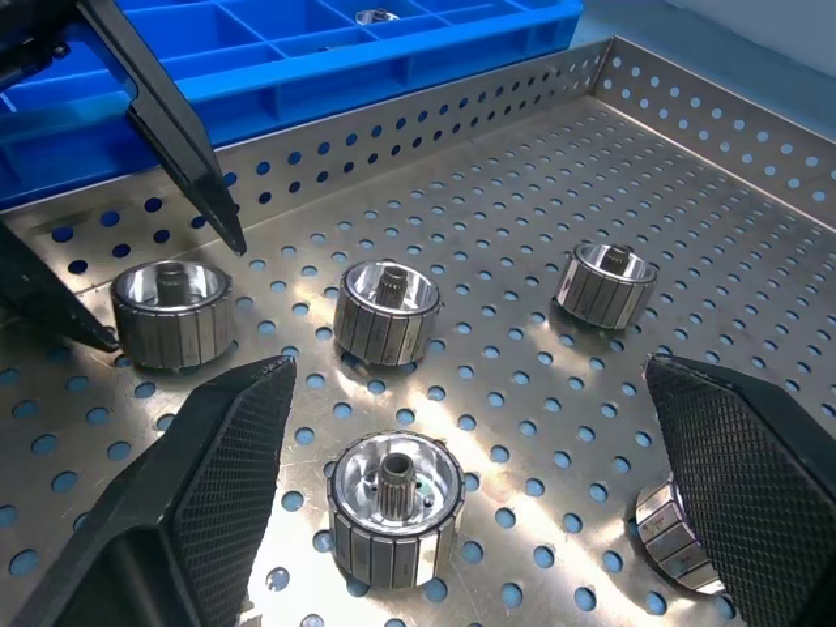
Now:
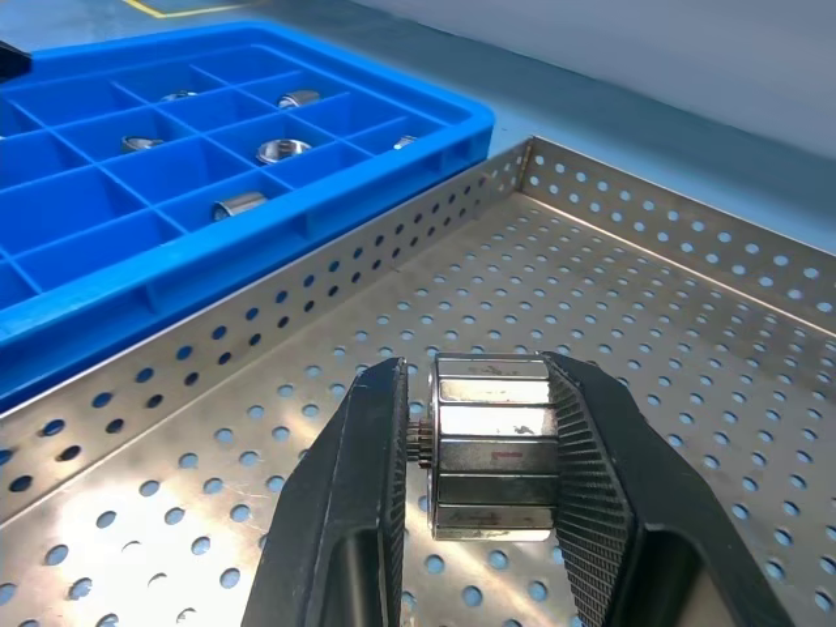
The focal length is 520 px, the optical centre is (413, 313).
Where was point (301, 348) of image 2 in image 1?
[384, 186]
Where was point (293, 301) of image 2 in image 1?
[384, 139]
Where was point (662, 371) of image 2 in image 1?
[705, 253]
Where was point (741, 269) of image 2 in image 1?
[796, 182]
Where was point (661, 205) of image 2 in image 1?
[729, 114]
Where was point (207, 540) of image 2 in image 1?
[304, 306]
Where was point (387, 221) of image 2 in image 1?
[473, 85]
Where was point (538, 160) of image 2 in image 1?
[615, 62]
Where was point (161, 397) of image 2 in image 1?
[270, 196]
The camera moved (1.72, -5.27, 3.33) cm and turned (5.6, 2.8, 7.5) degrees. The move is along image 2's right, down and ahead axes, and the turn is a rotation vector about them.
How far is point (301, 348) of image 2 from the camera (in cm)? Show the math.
Match in image 1: (384, 186)
Lens distortion: small
With the camera's turn undone = (384, 186) rotated by (-5.6, -2.8, -7.5) degrees = (346, 245)
Shift in y = 245 - 348 = -103 px
Pixels from centre = 245 - 313 = -68 px
Depth = (focal length × move down - pixels from centre × move ahead) / shift = (520 × (-5.27) - (-68) × 3.33) / (-103) = (-2740.4 - (-226.44)) / (-103) = -2513.96 / (-103) = 24.4 cm
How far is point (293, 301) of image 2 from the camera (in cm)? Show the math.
Match in image 1: (384, 139)
Lens distortion: small
With the camera's turn undone = (384, 139) rotated by (-5.6, -2.8, -7.5) degrees = (341, 200)
Shift in y = 200 - 301 = -101 px
Pixels from centre = 200 - 313 = -113 px
Depth = (focal length × move down - pixels from centre × move ahead) / shift = (520 × (-5.27) - (-113) × 3.33) / (-101) = (-2740.4 - (-376.29)) / (-101) = -2364.11 / (-101) = 23.4 cm
